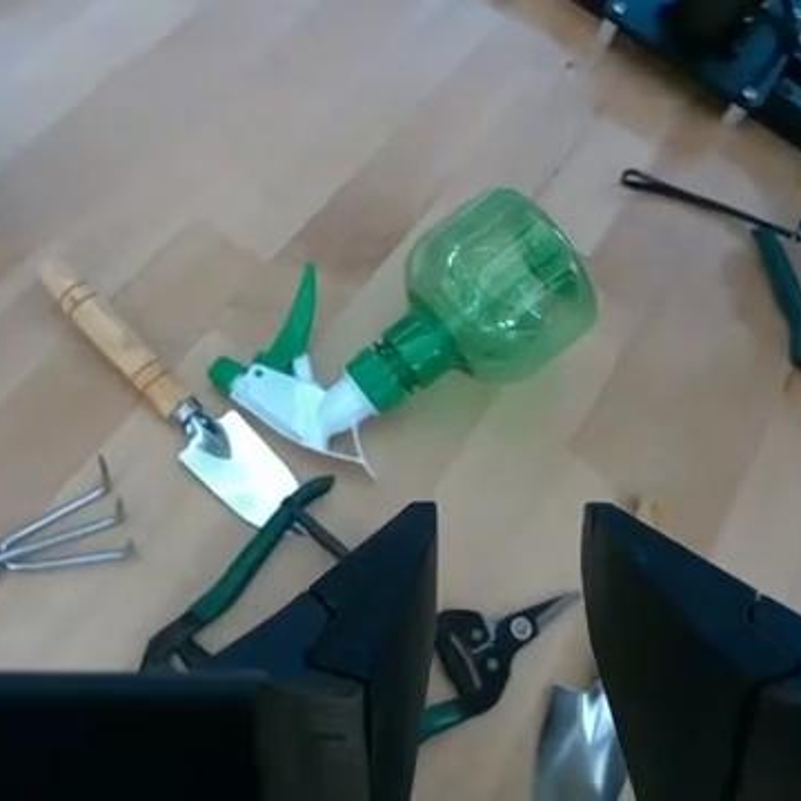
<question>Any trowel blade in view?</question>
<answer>Yep</answer>
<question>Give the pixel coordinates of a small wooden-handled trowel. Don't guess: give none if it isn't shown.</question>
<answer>x=147, y=368</answer>
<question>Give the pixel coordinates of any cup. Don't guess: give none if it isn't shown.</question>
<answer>none</answer>
